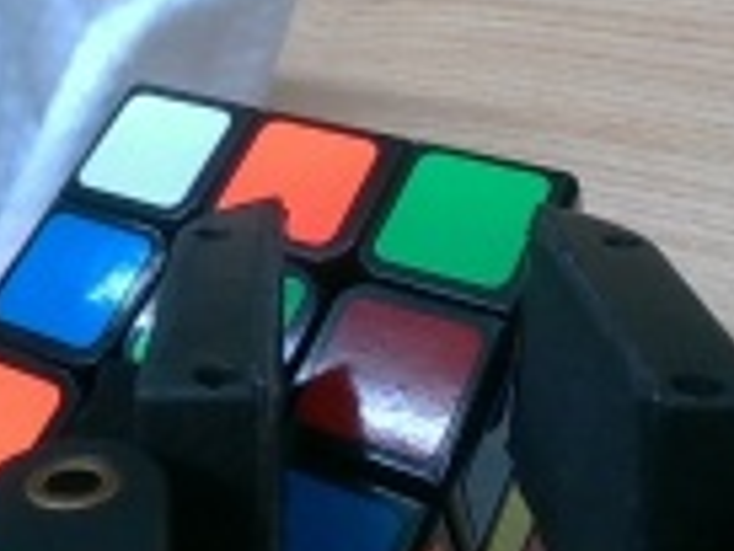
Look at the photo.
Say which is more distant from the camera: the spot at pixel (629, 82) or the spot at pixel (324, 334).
The spot at pixel (629, 82).
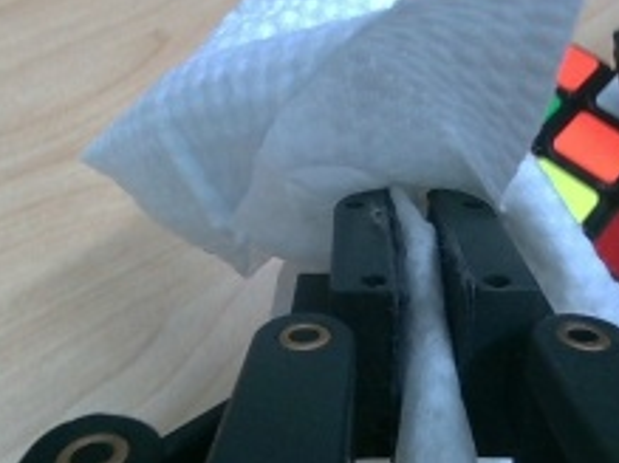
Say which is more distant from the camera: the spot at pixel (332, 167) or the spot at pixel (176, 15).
The spot at pixel (176, 15).
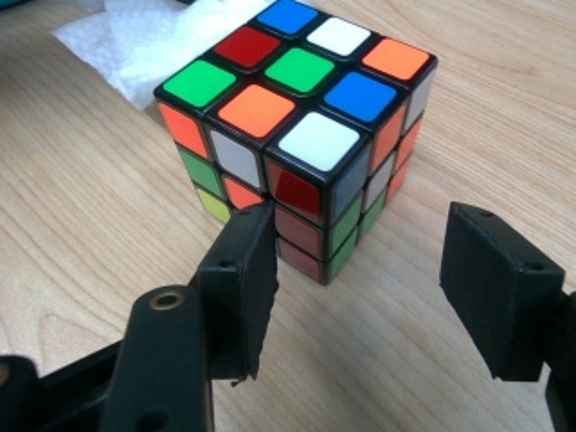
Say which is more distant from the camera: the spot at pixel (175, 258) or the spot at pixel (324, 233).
The spot at pixel (175, 258).
